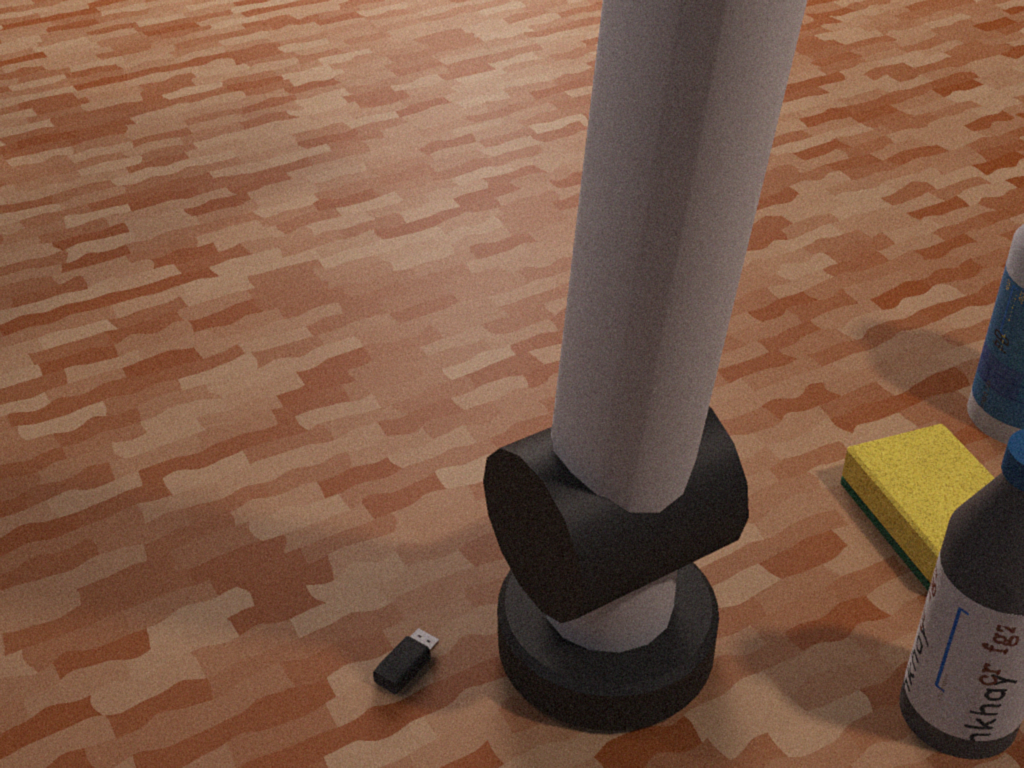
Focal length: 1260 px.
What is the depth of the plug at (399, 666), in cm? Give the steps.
Actual size ≈ 3.9 cm
Opposite edges: (381, 685), (431, 635)
Size in pixels = √((431 - 381)² + (685 - 635)²) = 71 px
Distance from the camera = focal length · actual size / size in pixels = 1260 · 3.9 / 71 = 69.2 cm
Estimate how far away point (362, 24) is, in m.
1.355
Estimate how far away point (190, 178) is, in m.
1.089
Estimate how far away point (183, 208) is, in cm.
104.9
